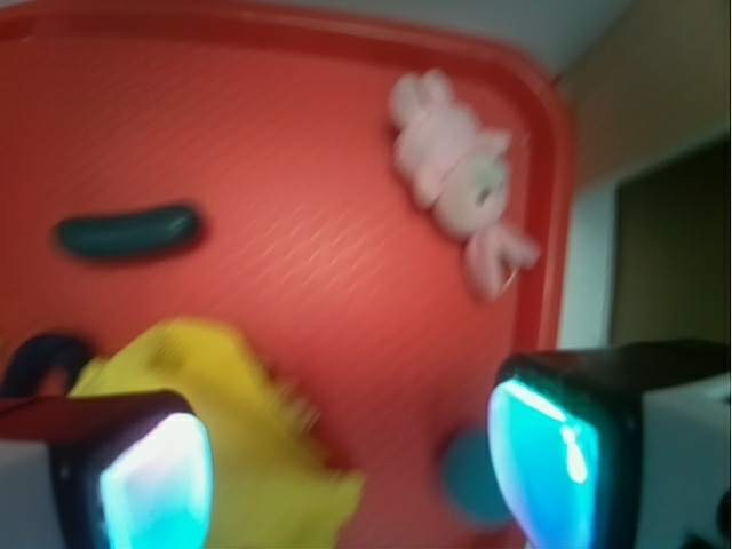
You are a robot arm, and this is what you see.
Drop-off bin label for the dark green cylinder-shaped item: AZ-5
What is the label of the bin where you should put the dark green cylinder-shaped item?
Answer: The dark green cylinder-shaped item should go in the bin labelled AZ-5.
Depth of pixel (182, 345) from the viewer (cm)? Answer in JSON.
Answer: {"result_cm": 16.0}
Tell me the distance from the viewpoint to the pink bunny at pixel (458, 172). Report lengths in cm. Answer in JSON.
Answer: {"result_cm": 17.5}
what depth is pixel (428, 293) at
Report lengths in cm. Answer in JSON.
Answer: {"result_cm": 19.3}
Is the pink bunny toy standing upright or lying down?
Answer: Lying down
Is pixel (423, 285) more than 50 cm from where the picture was taken? Answer in JSON.
Answer: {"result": false}
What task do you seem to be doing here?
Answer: I seem to be picking up or sorting assorted items in a red tray.
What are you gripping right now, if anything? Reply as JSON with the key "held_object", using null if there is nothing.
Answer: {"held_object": null}
